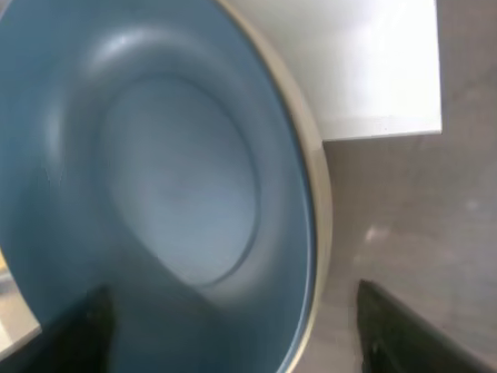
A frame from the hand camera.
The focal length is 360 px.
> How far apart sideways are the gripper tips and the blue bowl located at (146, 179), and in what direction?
From here, 4.9 cm to the left.
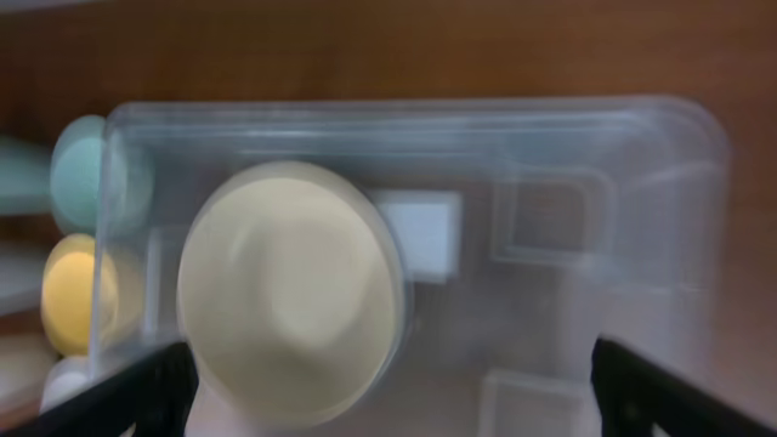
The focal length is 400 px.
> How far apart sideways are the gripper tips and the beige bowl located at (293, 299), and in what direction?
From here, 8.6 cm to the left.
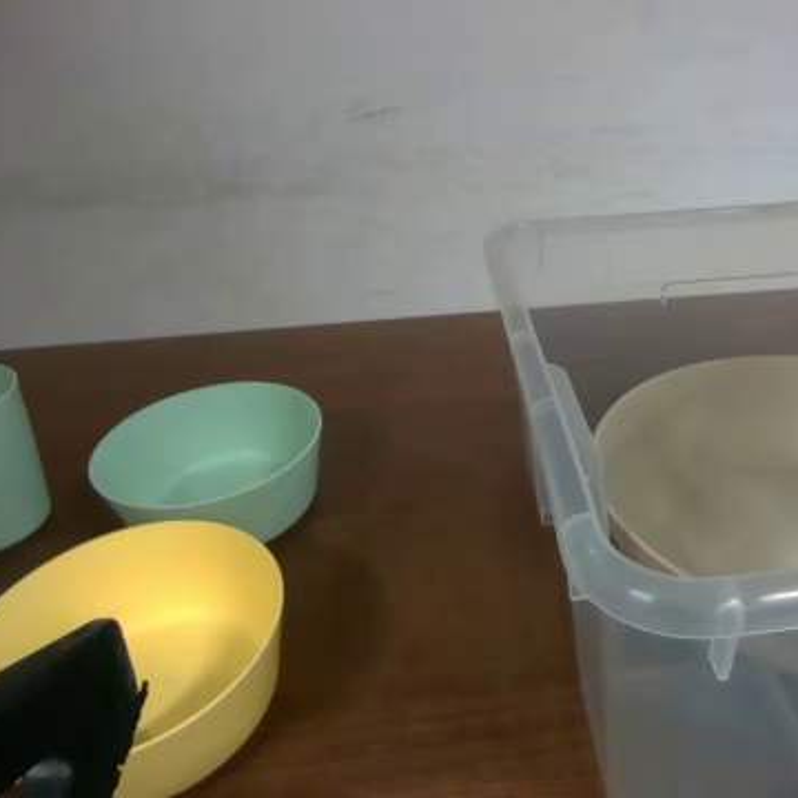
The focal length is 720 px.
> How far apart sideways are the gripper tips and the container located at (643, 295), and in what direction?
From here, 8.7 cm to the right.
